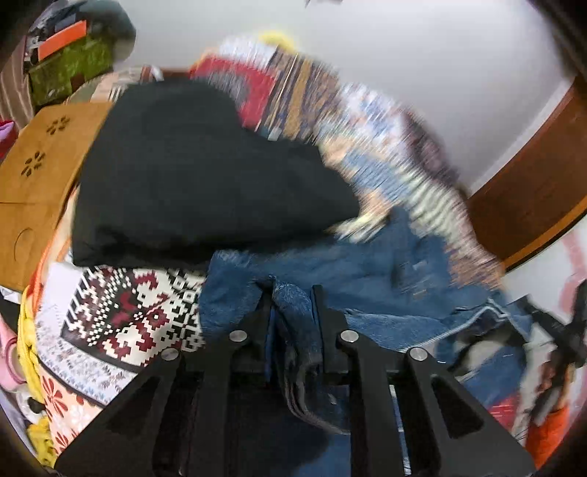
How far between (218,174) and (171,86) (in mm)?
169

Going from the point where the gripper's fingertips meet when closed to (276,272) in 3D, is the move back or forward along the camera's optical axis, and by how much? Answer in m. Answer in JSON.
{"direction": "forward", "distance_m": 0.052}

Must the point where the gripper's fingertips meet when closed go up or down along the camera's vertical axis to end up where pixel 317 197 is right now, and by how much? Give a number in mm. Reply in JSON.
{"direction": "up", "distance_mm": 65}

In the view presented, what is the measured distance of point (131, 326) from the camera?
0.439 ft

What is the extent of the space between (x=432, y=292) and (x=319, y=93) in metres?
0.446

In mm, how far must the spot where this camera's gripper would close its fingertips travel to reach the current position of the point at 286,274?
57

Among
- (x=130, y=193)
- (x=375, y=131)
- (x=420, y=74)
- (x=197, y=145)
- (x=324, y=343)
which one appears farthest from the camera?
(x=420, y=74)

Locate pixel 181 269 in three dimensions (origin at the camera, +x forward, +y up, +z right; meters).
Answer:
(0.180, -0.028, -0.099)

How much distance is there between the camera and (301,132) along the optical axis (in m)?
0.346

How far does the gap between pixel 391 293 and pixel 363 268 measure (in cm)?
5.4

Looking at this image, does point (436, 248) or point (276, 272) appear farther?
point (436, 248)

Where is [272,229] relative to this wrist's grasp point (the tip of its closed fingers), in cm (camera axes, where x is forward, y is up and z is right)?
(3.0, 4.1, -1.5)

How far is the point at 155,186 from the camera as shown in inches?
5.10

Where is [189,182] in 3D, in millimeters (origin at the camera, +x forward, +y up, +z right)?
(139, 37, -71)

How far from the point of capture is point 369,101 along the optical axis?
0.463 metres

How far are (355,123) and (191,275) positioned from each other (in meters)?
0.430

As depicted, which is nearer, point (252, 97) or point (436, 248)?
point (436, 248)

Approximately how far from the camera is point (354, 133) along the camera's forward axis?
0.417 m

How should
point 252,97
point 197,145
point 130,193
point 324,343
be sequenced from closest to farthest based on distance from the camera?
point 324,343, point 130,193, point 197,145, point 252,97

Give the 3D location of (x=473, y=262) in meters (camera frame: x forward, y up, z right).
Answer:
(0.408, -0.059, 0.424)

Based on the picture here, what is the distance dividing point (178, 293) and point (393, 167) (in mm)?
404

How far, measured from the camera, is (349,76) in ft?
3.425

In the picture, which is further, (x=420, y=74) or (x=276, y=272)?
(x=420, y=74)

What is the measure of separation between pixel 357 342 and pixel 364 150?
0.379 metres

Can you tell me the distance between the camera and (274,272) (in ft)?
0.593

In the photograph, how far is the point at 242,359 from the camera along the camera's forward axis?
0.220ft

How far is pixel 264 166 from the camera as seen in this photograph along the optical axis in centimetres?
16.5
